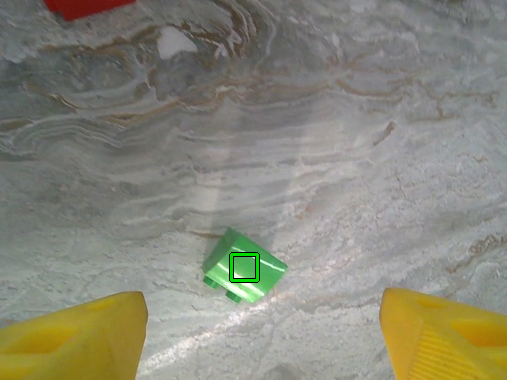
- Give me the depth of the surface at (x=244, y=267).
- 16 cm
